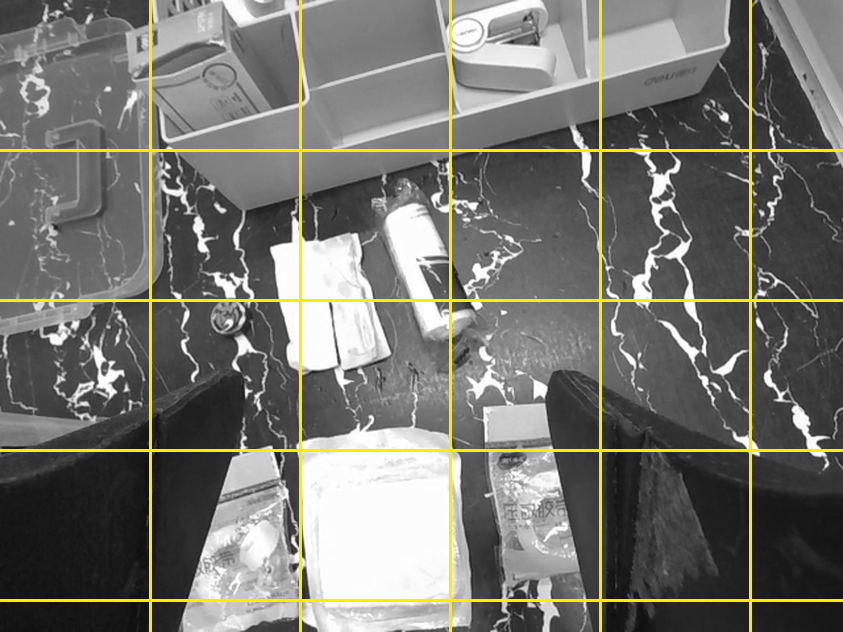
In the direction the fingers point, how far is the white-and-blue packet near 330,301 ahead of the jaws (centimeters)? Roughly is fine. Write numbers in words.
fourteen centimetres
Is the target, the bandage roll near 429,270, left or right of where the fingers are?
right
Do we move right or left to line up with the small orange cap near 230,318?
left
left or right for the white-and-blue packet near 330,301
left
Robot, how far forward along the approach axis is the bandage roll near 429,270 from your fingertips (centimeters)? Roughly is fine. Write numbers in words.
thirteen centimetres
